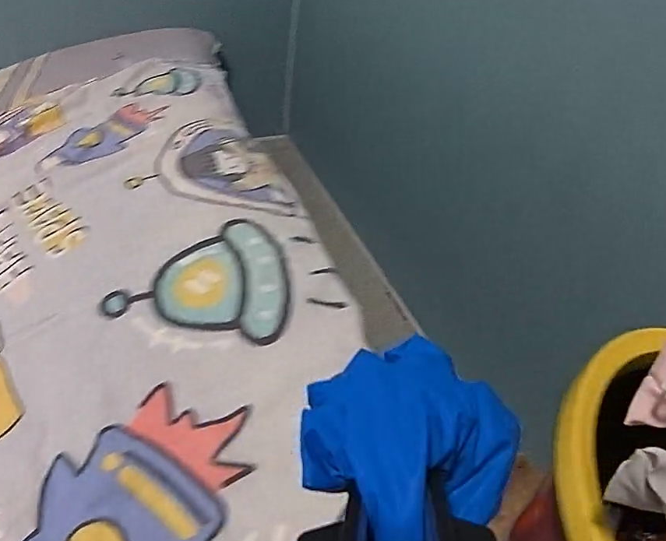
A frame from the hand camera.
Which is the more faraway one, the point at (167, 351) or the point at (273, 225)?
The point at (273, 225) is deeper.
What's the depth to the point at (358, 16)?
Somewhere near 40.7 in.
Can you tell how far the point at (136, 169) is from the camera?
The depth is 21.7 in.
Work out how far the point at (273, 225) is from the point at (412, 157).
The distance is about 20.5 in.
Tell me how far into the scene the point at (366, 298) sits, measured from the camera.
Around 42.7 in.
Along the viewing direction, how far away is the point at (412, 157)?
Looks like 36.6 in.
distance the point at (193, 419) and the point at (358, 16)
The distance is about 40.5 in.
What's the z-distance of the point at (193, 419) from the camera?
Somewhere near 11.9 in.
